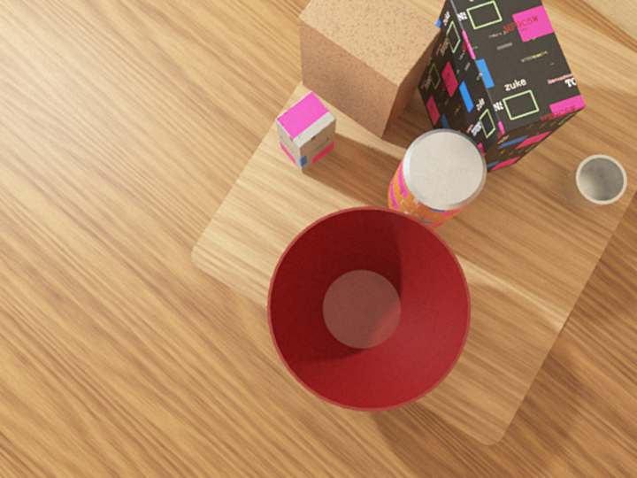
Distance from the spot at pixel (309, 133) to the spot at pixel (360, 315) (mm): 178
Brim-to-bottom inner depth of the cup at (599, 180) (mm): 32
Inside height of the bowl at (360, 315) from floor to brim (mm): 79
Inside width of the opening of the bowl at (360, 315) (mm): 162
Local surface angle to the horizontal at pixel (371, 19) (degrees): 0
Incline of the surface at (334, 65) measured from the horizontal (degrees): 90
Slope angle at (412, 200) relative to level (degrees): 89
